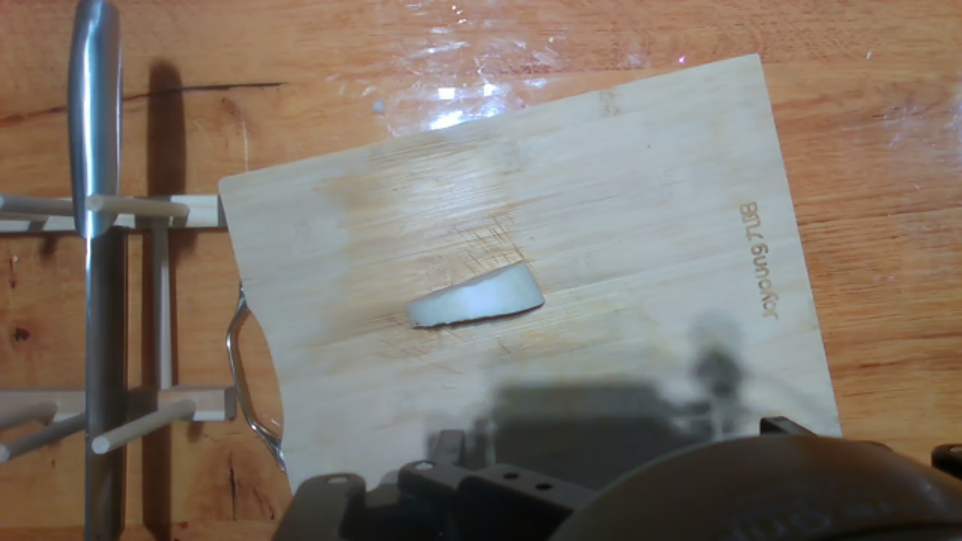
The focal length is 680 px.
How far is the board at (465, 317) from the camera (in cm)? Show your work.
Real span ≈ 32.2 cm
Endpoints: (274, 360), (800, 243)
Span in the image = √((800 − 274)² + (360 − 243)²) = 539 px
Depth = focal length × real span / span in the image = 680 × 32.2 / 539 = 40.6 cm
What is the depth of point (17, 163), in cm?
42.6
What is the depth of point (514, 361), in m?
0.408
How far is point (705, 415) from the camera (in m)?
0.408
